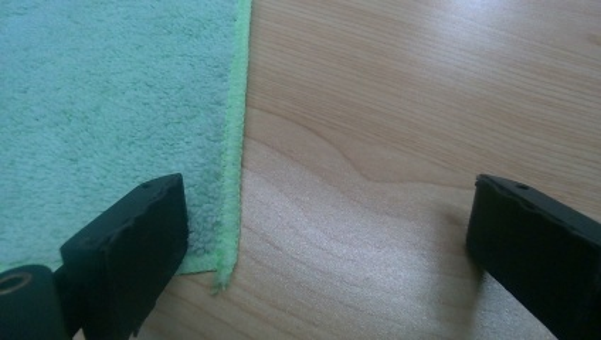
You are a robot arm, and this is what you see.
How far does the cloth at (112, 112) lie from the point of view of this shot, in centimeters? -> Approximately 12.0cm.
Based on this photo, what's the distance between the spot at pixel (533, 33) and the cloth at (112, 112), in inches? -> Approximately 7.4in.
